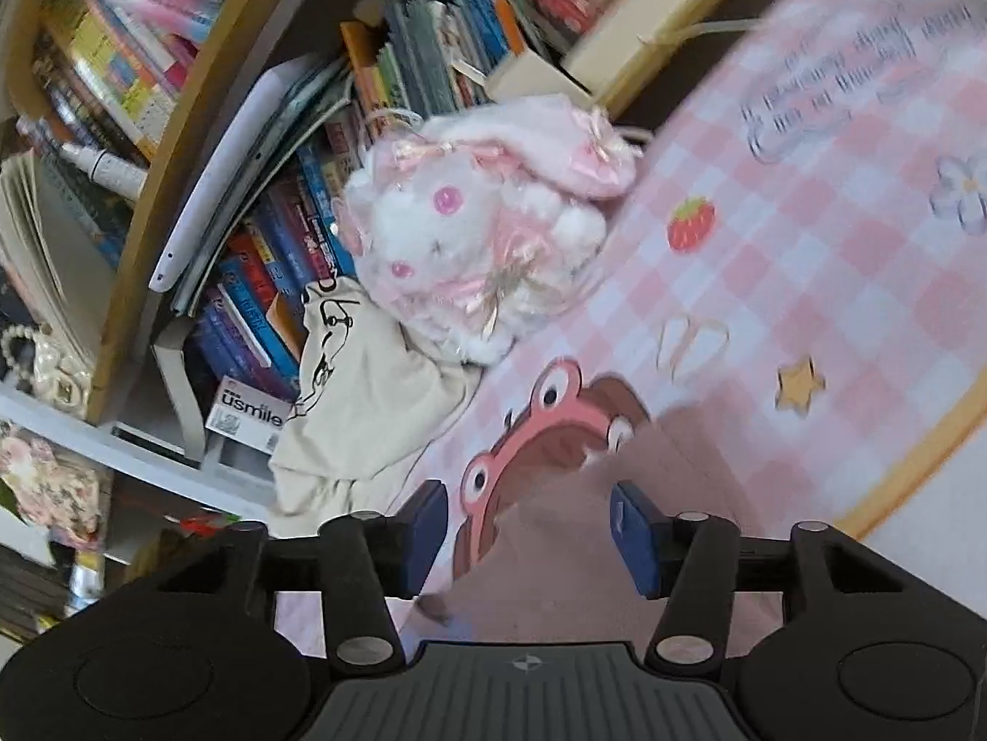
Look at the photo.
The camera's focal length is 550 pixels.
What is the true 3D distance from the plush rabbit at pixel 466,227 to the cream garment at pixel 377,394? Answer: Approximately 20.0 cm.
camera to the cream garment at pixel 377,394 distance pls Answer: Approximately 47.5 cm.
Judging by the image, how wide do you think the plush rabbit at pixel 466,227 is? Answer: Approximately 17.4 cm.
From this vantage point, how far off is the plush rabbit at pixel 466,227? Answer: Approximately 34.2 cm.
